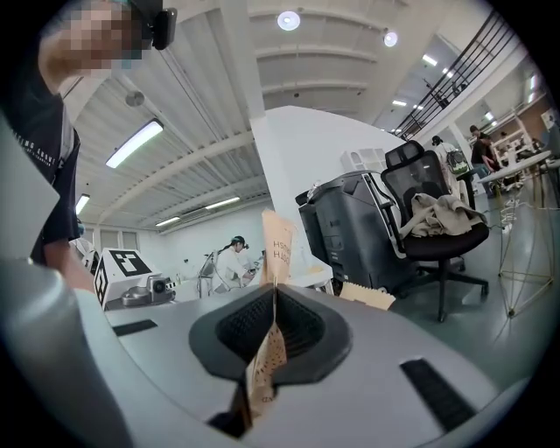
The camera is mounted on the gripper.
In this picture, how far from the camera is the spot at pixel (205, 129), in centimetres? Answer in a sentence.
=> From the lens, the spot at pixel (205, 129) is about 167.7 cm away.
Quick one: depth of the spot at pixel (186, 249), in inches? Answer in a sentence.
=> Relative to the camera, the spot at pixel (186, 249) sits at a depth of 171.0 in.
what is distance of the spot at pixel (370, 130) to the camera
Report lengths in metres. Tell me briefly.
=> The depth of the spot at pixel (370, 130) is 2.346 m.
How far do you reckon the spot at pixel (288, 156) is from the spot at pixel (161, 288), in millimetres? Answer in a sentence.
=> The straight-line distance between the spot at pixel (288, 156) and the spot at pixel (161, 288) is 2590 mm.
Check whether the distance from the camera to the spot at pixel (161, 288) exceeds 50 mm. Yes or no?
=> Yes
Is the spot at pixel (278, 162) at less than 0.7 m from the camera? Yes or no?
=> No
